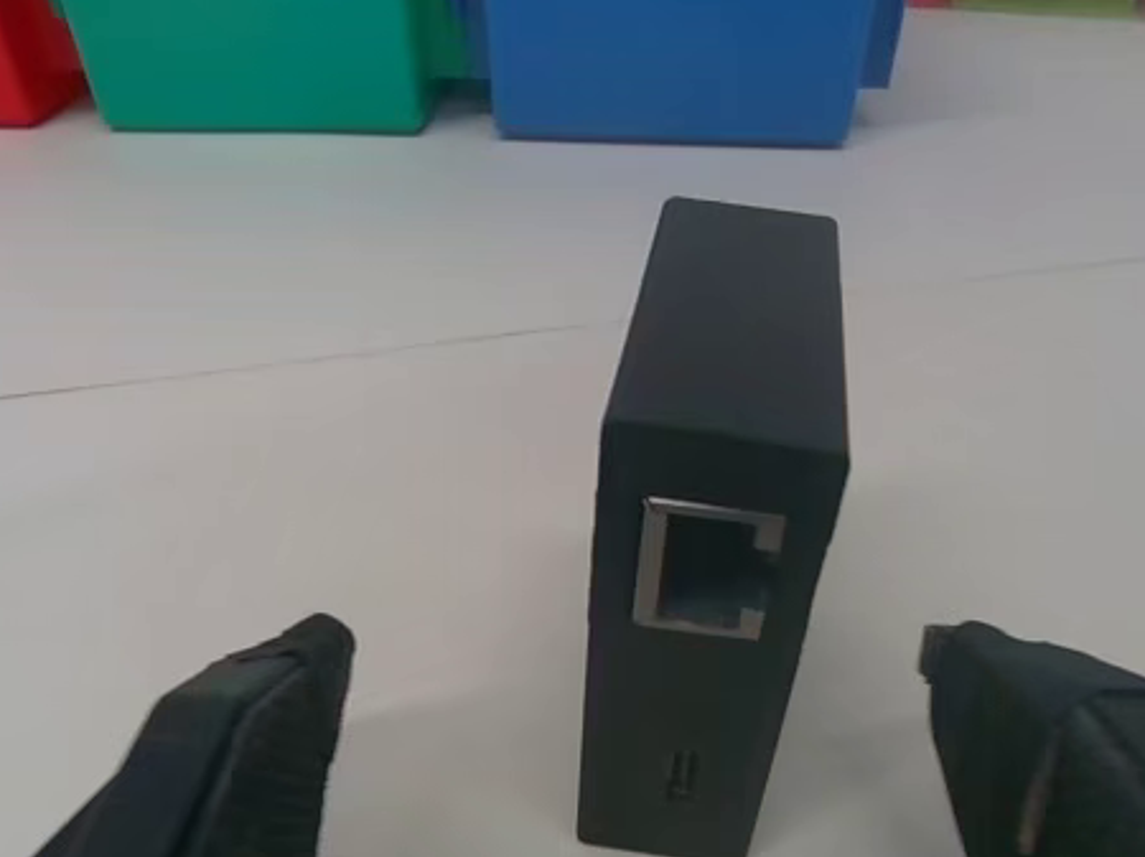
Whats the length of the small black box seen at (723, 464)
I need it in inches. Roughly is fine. Roughly 3 inches.
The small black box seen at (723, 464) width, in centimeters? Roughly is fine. Maybe 2 centimeters.
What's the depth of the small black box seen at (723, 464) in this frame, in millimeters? Maybe 84 millimeters.
